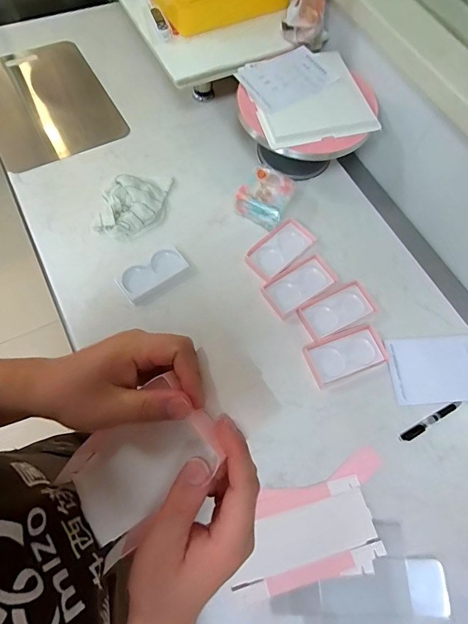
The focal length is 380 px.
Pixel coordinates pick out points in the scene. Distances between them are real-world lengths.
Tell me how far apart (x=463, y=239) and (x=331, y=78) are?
0.462m

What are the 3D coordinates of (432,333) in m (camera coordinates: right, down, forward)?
(0.412, 0.046, 0.781)

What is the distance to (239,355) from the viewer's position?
758 mm

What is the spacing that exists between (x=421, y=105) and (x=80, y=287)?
790 millimetres

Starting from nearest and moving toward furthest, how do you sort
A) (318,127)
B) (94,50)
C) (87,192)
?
(318,127), (87,192), (94,50)

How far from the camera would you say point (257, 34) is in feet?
2.814

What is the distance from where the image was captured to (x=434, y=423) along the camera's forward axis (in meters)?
0.698

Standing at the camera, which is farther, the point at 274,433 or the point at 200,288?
the point at 200,288

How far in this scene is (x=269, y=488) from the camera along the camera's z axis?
0.653m

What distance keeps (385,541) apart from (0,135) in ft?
4.508

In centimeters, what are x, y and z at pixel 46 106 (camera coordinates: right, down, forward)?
(-53.4, -58.6, 107.2)

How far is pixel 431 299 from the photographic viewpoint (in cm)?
81.4

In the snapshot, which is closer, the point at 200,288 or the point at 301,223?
the point at 200,288

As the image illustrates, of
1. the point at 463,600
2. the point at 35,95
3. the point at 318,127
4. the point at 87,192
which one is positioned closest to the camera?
the point at 463,600

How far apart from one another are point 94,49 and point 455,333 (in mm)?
1279

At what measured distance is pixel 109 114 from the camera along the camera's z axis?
1.112m

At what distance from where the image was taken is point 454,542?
62.0 centimetres

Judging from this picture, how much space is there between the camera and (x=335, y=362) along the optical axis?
28.41 inches

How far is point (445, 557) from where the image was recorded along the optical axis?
0.612 metres

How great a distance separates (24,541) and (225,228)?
0.679m

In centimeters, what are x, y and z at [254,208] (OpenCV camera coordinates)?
(4.3, -22.1, 80.5)

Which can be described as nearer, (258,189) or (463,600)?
(463,600)

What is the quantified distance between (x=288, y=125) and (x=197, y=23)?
0.337 meters
